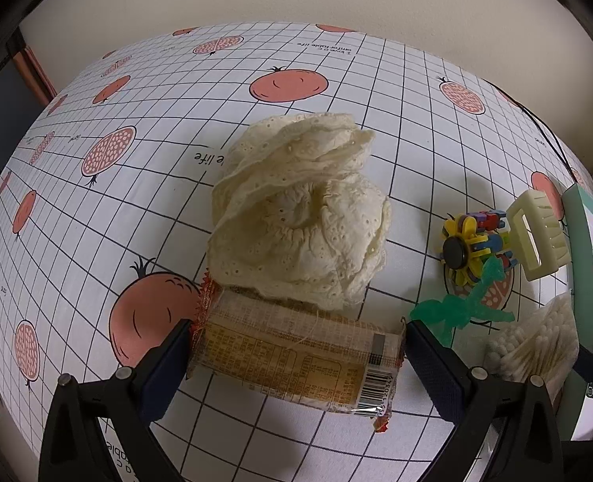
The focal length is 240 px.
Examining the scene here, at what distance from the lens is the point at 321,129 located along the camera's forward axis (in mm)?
97

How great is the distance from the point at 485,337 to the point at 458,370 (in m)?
0.07

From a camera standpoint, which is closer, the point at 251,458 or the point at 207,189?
the point at 251,458

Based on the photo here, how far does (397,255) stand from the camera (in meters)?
0.13

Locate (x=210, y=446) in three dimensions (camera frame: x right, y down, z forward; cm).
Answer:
(-4.7, 10.9, 8.8)

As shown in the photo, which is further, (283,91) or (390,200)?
(283,91)

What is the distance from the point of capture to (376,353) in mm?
87

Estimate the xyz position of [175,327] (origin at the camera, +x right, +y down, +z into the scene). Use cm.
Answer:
(-5.1, 3.6, 8.7)

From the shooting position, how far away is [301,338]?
8.9 centimetres

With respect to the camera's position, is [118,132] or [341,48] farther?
[341,48]

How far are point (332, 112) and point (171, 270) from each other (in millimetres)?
162

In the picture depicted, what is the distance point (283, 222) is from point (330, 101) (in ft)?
0.45

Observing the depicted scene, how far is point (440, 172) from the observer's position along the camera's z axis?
0.15 m

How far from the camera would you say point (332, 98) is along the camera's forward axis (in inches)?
7.06

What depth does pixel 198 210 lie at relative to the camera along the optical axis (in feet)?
0.46

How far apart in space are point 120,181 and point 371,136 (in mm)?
186

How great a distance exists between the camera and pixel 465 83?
213mm

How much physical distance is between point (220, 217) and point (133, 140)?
0.16 metres

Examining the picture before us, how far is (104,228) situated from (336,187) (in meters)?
0.16

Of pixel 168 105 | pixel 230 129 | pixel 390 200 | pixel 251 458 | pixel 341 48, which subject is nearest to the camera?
pixel 251 458

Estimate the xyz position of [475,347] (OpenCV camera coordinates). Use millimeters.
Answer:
(106, 61, 103)

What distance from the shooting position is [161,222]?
0.14 m

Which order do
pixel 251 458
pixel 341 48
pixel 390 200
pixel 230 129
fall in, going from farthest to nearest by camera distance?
pixel 341 48
pixel 230 129
pixel 390 200
pixel 251 458
